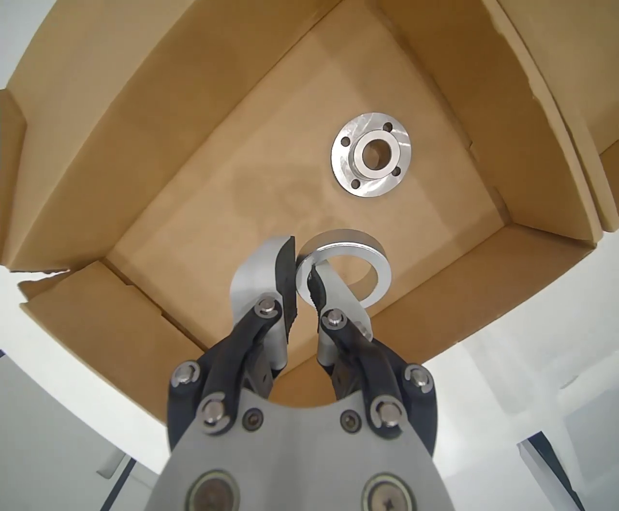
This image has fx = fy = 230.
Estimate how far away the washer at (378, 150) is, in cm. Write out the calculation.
True span ≈ 5.6 cm
Opposite edges: (335, 175), (407, 134)
Span in the image = √((407 - 335)² + (175 - 134)²) = 83 px
Distance from the camera = focal length × true span / span in the image = 230 × 5.6 / 83 = 15.5 cm
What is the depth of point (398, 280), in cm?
19.6
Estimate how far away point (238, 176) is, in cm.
17.8
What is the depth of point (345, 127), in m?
0.156
